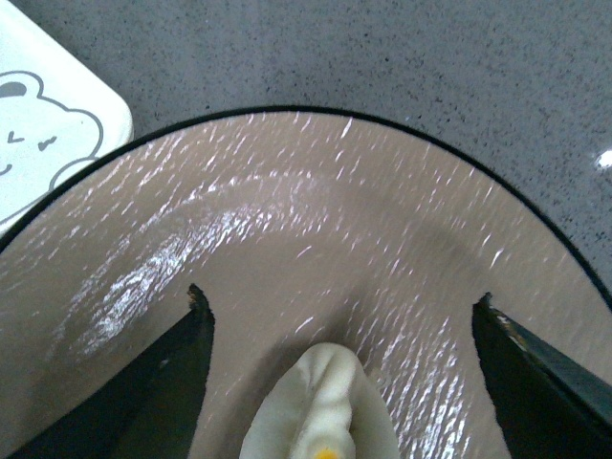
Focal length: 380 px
How far does the plate at (x=321, y=225) sit from the gripper fingertips? A rough figure will do. Spell it out.
Six centimetres.
